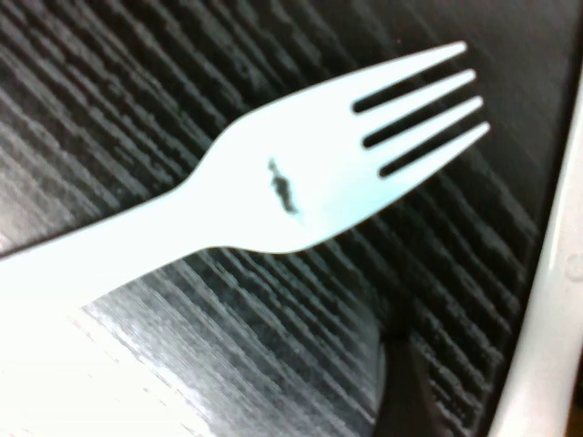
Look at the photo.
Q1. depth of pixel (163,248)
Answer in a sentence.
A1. It's roughly 10.8 cm from the lens.

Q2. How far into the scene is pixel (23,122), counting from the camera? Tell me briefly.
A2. Around 10.3 cm.

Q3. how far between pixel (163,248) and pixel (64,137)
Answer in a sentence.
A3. It's about 2.8 cm.

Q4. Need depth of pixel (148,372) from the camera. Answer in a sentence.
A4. Its depth is about 11.9 cm.

